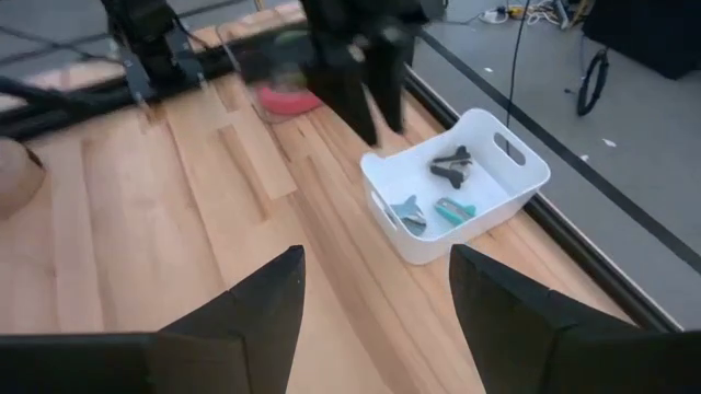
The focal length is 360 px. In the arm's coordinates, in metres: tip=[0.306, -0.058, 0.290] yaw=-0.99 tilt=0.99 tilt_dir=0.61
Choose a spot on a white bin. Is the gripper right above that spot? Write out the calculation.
White bin: at (515, 174)
Going straight down, the gripper lands: below the picture
Offset right in the picture ≈ 0.196 m
Offset up in the picture ≈ 0.252 m
Picture right, in the arm's axes = (cos(yaw), sin(yaw)) = (cos(-0.99), sin(-0.99)) = (0.549, -0.836)
Picture up, in the arm's axes = (-sin(yaw), cos(yaw)) = (0.836, 0.549)
Move = offset right × picture right + offset up × picture up = 0.196 × (0.549, -0.836) + 0.252 × (0.836, 0.549) = (0.318, -0.026) m
New position = tip + move = (0.306, -0.058) + (0.318, -0.026) = (0.624, -0.084) m
Distance to move = √(0.318² + (-0.026)²) = 0.319 m
Lined up (within 0.02 m)? 0.319 ≥ 0.02, so no
